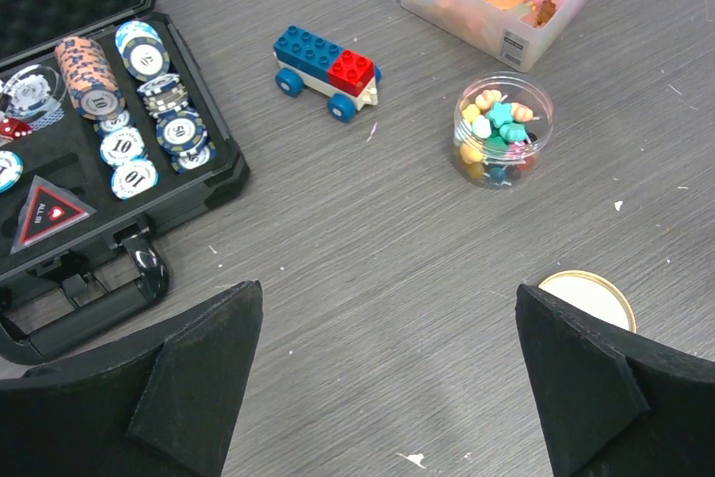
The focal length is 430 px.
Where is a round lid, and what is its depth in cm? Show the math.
Location: (579, 287)
Edge pixels: (554, 274), (633, 315)
Apparent size = sqrt((633 - 554)^2 + (315 - 274)^2) = 89 px
True size: about 7.0 cm
Distance from the camera = focal length * true size / apparent size = 430 * 7.0 / 89 = 33.8 cm
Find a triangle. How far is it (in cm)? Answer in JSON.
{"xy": [55, 209], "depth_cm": 34.7}
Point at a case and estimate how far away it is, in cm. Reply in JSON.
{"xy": [20, 29], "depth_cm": 40.5}
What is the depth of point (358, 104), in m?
0.420
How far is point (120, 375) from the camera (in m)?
0.073
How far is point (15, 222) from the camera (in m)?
0.349
